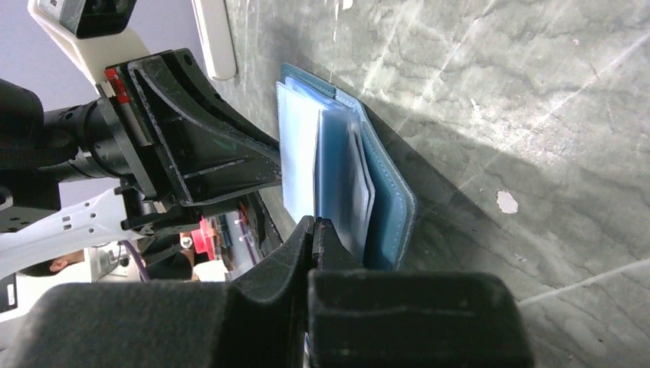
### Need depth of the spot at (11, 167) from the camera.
Somewhere near 8.4 inches.

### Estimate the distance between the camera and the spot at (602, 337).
Maybe 3.3 inches.

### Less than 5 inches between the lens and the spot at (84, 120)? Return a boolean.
false

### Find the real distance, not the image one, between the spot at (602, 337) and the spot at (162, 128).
My estimate is 9.0 inches.

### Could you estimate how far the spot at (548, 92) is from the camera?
3.2 inches.

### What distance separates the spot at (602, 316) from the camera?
3.2 inches from the camera.

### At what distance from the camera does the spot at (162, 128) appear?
8.3 inches.

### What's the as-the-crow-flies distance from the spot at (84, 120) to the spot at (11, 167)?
Around 2.0 inches, point to point.

